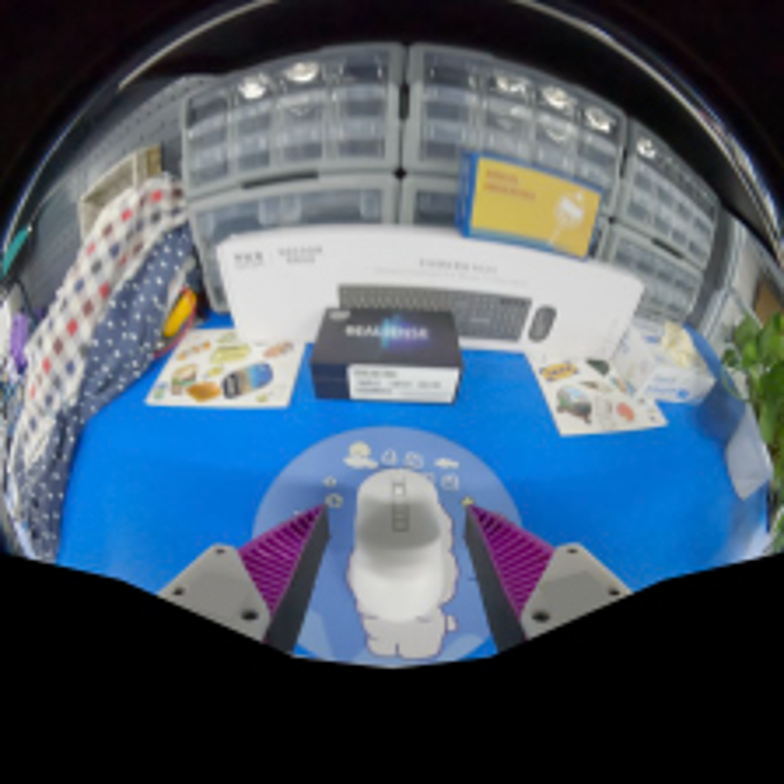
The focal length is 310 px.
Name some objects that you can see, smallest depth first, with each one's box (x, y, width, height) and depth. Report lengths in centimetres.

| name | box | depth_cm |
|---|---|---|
| white computer mouse | [346, 469, 106, 154] | 17.8 |
| yellow and blue box | [455, 154, 147, 105] | 23.6 |
| round blue mouse pad | [252, 427, 270, 241] | 25.1 |
| black RealSense box | [308, 308, 154, 94] | 28.7 |
| clear plastic drawer cabinet | [588, 214, 21, 45] | 29.1 |
| clear plastic drawer cabinet | [399, 175, 59, 53] | 29.8 |
| clear plastic drawer cabinet | [189, 175, 210, 137] | 29.9 |
| white keyboard box | [217, 224, 427, 136] | 31.4 |
| sticker sheet | [532, 357, 136, 81] | 32.5 |
| sticker sheet | [147, 329, 157, 81] | 33.7 |

